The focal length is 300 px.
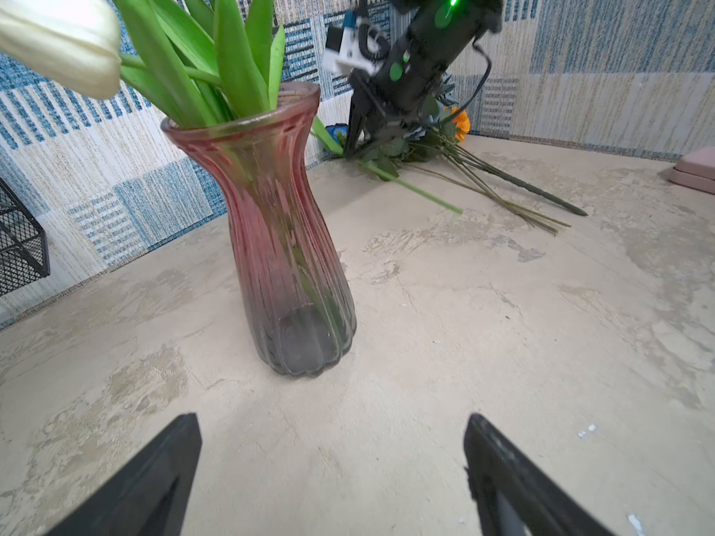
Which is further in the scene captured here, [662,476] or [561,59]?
[561,59]

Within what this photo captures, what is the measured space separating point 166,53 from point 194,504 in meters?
0.268

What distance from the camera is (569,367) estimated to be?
0.269 meters

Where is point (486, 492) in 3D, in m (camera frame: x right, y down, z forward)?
(0.036, 0.059, 0.090)

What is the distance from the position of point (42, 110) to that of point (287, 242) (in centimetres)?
44.6

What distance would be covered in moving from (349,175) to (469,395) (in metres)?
0.457

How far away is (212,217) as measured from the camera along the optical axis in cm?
57.8

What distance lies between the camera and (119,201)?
0.459 metres

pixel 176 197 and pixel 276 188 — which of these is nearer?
pixel 276 188

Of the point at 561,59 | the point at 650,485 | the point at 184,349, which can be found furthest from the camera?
the point at 561,59

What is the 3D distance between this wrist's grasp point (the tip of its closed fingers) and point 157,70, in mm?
150

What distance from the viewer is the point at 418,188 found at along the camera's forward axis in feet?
1.727

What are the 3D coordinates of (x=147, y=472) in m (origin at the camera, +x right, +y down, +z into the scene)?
(-0.048, 0.044, 0.065)

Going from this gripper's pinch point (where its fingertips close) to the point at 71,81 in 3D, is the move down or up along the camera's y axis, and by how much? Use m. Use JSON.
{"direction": "up", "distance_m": 0.110}

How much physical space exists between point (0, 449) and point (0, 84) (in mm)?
400

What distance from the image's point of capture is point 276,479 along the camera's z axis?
22.3cm

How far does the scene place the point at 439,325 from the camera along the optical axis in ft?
1.025

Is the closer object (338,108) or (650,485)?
(650,485)

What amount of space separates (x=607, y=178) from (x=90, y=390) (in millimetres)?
716

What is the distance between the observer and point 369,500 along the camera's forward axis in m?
0.211

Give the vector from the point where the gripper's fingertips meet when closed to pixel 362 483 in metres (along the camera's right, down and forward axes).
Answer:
(0.012, 0.095, 0.123)

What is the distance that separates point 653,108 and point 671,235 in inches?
10.92

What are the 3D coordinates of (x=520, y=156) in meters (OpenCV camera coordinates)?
(0.294, -0.191, 0.572)

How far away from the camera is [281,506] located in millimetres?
211

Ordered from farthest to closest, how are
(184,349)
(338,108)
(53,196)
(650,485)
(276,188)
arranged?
1. (338,108)
2. (53,196)
3. (184,349)
4. (650,485)
5. (276,188)

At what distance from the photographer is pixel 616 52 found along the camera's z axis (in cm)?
51.5

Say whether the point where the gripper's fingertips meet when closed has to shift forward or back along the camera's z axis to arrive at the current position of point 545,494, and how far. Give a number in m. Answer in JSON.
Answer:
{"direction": "back", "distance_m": 0.025}
